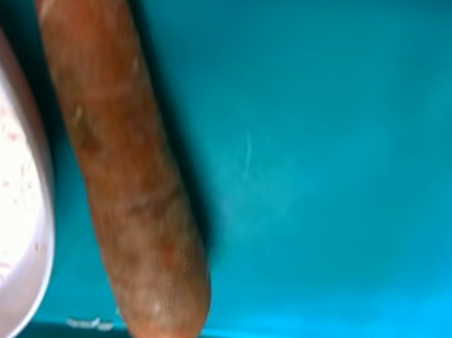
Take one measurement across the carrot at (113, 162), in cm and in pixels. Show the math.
Actual size ≈ 2.0 cm
Edge pixels: (82, 172), (168, 145)
Size in the image = √((168 - 82)² + (172 - 145)²) = 90 px
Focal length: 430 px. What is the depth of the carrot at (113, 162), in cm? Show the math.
Depth = focal length × actual size / size in the image = 430 × 2.0 / 90 = 9.6 cm
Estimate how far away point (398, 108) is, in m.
0.108
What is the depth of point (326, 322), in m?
0.161
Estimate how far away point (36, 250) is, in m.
0.128
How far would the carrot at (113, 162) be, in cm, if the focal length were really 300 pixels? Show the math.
Depth = focal length × actual size / size in the image = 300 × 2.0 / 90 = 6.7 cm
